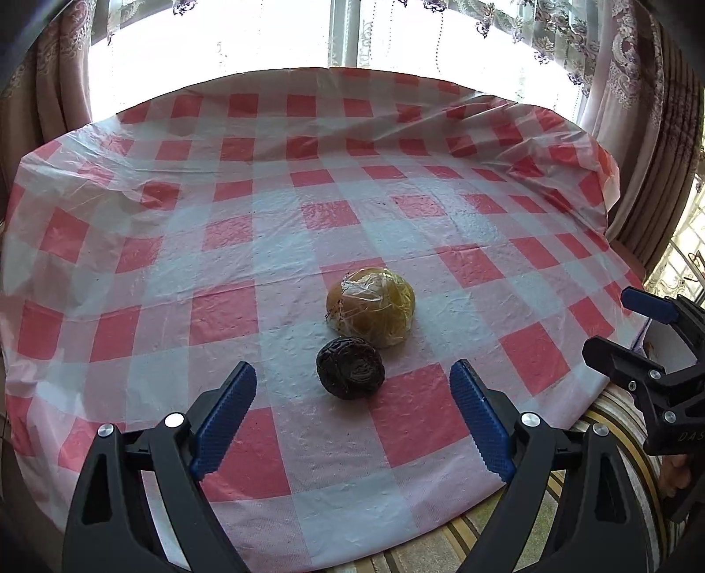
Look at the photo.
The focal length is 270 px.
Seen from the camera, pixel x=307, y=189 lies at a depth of 13.3 in.
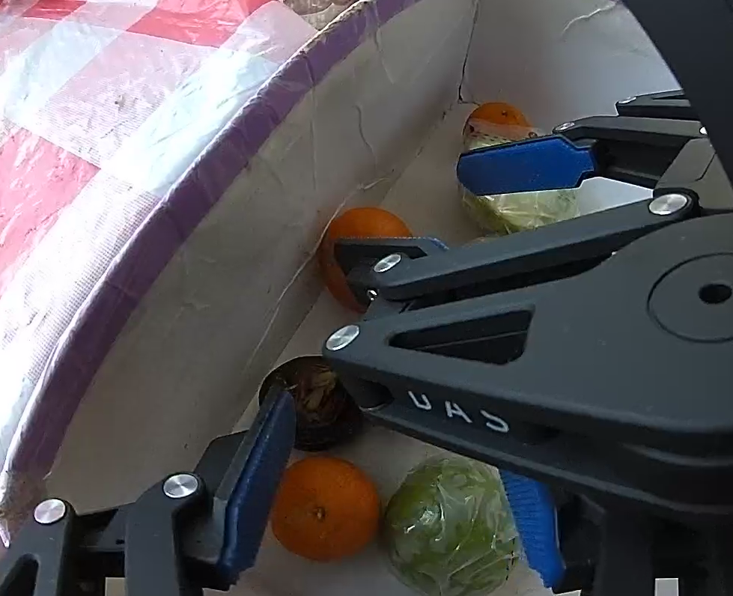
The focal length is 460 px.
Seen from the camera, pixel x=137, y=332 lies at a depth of 4.1 in.
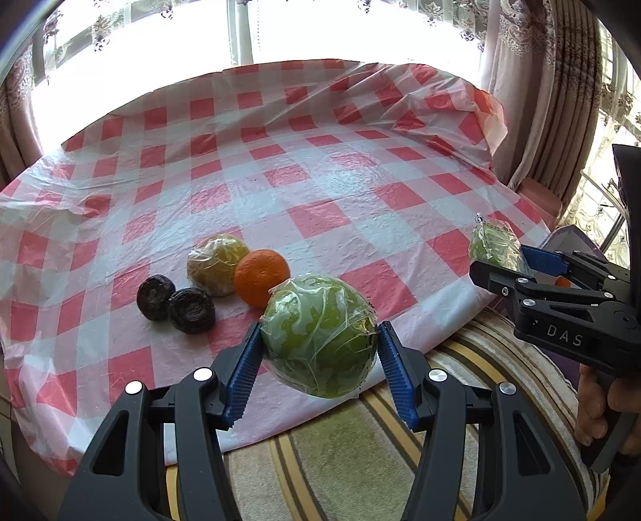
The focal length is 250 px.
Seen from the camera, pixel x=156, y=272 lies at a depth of 8.7 in.
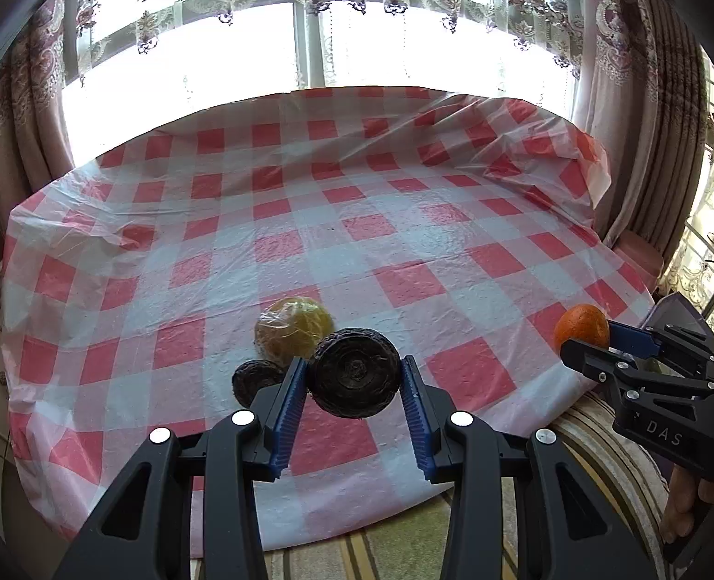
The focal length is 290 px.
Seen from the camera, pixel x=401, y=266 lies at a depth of 11.5 in.
